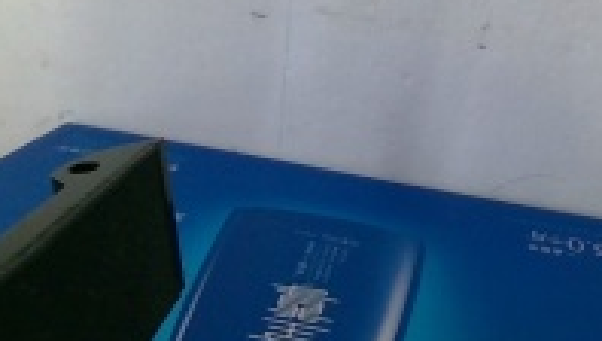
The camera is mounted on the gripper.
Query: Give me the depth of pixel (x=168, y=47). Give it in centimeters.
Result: Roughly 27.7 cm from the viewpoint.
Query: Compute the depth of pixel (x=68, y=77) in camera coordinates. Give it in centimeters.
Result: The camera is 29.1 cm from pixel (x=68, y=77).
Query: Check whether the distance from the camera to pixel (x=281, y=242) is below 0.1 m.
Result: no
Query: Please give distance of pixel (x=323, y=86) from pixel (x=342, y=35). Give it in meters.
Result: Looks like 0.023 m.
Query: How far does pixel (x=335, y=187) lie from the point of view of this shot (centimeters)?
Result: It's about 26.5 cm away.
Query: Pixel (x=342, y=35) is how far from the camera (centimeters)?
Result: Roughly 25.9 cm.
